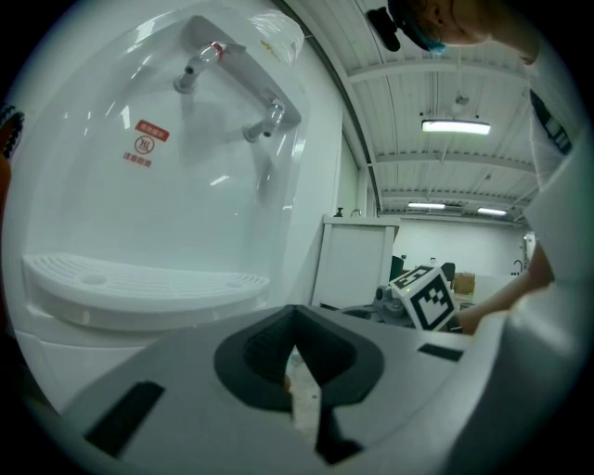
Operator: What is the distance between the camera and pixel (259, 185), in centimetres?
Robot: 20.0 centimetres
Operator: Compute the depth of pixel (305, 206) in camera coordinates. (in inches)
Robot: 31.9 inches
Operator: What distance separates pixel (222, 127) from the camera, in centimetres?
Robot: 13.9 centimetres
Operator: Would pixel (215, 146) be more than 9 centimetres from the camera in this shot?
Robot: yes
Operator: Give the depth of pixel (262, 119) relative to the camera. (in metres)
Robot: 0.183 metres
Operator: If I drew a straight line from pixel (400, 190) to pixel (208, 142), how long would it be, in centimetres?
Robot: 505.5 centimetres
